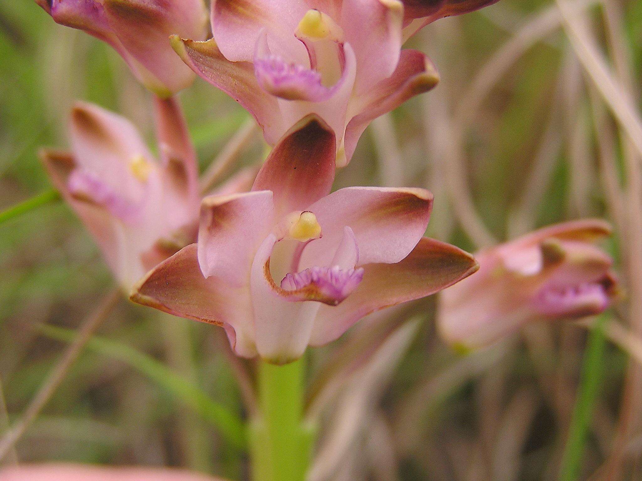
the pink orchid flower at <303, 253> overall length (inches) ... 0.9
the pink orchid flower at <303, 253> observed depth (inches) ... 2.8
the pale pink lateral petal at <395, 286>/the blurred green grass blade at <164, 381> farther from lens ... blurred green grass blade
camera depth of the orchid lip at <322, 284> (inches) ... 2.5
